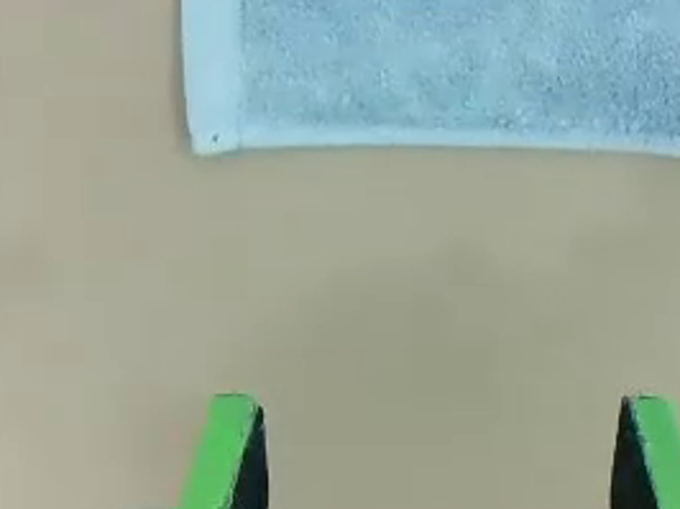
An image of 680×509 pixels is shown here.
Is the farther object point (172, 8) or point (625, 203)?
point (625, 203)

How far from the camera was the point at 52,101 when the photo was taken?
295 millimetres

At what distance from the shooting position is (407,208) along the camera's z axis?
0.318m

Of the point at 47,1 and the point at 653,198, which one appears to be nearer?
the point at 47,1

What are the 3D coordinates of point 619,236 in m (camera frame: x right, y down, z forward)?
(0.102, -0.006, 0.328)

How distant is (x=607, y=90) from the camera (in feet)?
1.004

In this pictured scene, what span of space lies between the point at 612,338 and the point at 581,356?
1.4cm

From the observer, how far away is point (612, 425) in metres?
0.359

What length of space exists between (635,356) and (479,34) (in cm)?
14.2

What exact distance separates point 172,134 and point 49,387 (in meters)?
0.109

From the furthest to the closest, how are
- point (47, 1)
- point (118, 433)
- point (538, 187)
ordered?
point (118, 433), point (538, 187), point (47, 1)

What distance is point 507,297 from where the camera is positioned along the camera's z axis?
334 millimetres

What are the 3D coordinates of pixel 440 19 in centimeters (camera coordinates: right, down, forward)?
(3.2, -7.7, 29.4)

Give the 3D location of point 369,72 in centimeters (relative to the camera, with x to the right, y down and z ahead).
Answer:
(0.9, -5.9, 29.9)

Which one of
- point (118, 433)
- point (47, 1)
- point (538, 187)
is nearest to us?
point (47, 1)

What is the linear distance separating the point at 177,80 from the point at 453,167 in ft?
0.320

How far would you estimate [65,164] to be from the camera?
0.303m

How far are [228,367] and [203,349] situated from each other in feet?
0.038

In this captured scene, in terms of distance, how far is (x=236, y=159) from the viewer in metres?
0.307

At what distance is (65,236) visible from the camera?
31.2cm

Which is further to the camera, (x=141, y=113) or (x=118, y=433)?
(x=118, y=433)

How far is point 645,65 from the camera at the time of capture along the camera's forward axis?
303mm
